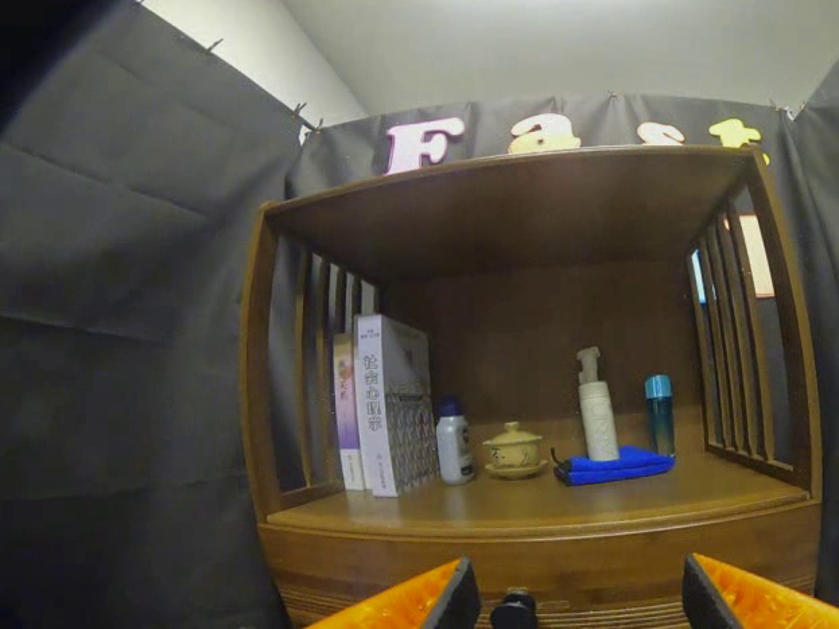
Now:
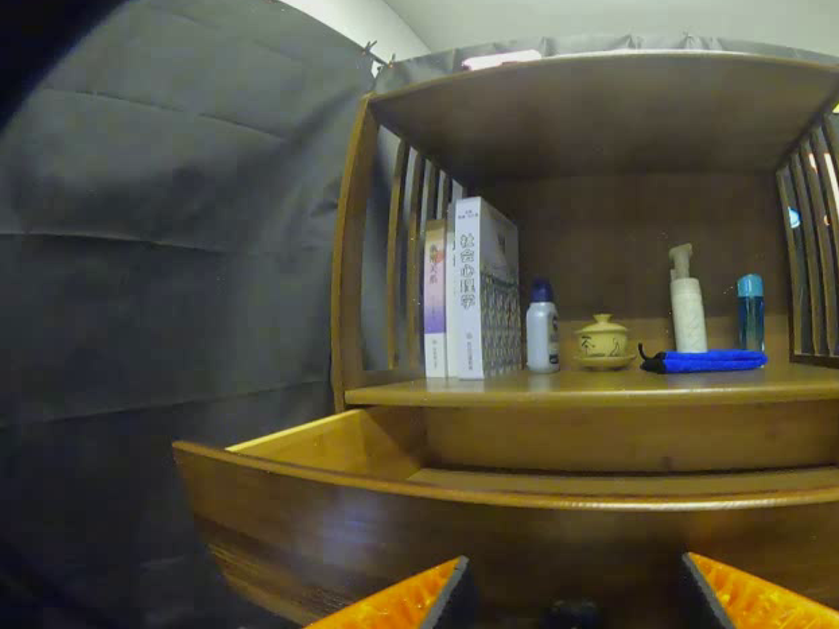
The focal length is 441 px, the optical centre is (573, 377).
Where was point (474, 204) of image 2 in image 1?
[376, 322]
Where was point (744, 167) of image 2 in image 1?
[651, 255]
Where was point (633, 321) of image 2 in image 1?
[545, 423]
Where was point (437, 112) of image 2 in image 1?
[338, 219]
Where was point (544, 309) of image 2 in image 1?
[453, 423]
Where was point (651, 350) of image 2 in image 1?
[563, 454]
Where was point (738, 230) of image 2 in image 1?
[648, 320]
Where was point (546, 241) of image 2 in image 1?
[458, 340]
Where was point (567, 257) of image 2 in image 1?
[480, 355]
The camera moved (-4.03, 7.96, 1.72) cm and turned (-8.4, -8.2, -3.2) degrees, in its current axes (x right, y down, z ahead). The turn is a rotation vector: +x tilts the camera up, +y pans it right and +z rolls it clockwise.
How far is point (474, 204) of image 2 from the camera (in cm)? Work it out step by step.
Match in image 1: (376, 322)
Lens distortion: too large to triangulate
Estimated depth: about 50.5 cm
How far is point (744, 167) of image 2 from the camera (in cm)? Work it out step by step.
Match in image 1: (651, 255)
Lens distortion: too large to triangulate
Estimated depth: about 62.0 cm
